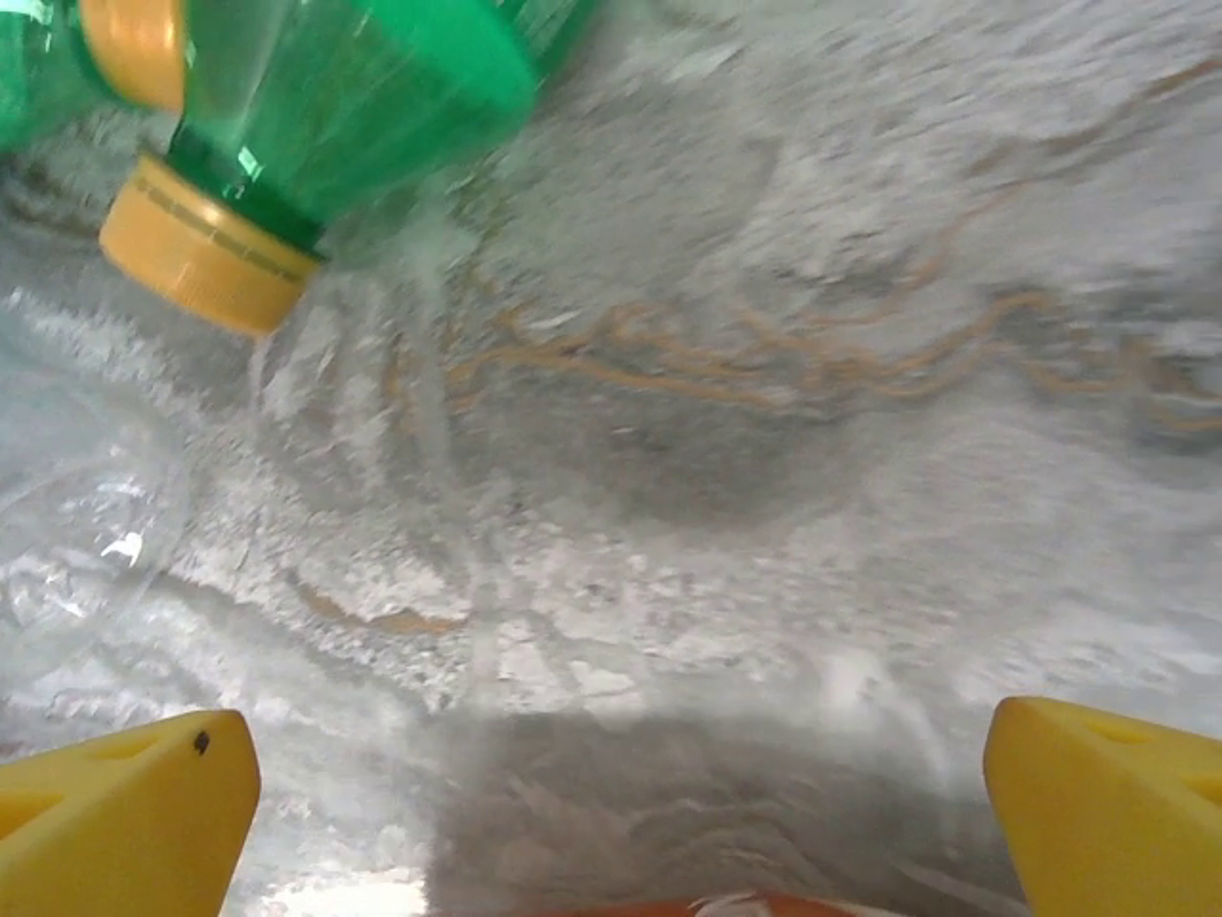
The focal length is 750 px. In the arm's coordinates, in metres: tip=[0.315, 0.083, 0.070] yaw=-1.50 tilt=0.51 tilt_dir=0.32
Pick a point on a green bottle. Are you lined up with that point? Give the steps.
Green bottle: pixel (325, 104)
Where the gripper would land: (658, 651)
Offset right in the image ≈ -0.042 m
Offset up in the image ≈ 0.088 m
Image right, in the arm's axes = (cos(yaw), sin(yaw)) = (cos(-1.50), sin(-1.50)) = (0.071, -0.997)
Image up, in the arm's axes = (-sin(yaw), cos(yaw)) = (0.997, 0.071)
Move = offset right * image right + offset up * image up = -0.042 * (0.071, -0.997) + 0.088 * (0.997, 0.071) = (0.085, 0.048) m
Goal = tip + move = (0.315, 0.083) + (0.085, 0.048) = (0.400, 0.131) m
Length of the move = sqrt(0.085^2 + 0.048^2) = 0.098 m
Lined up (within 0.02 m)? 0.098 >= 0.02, so no
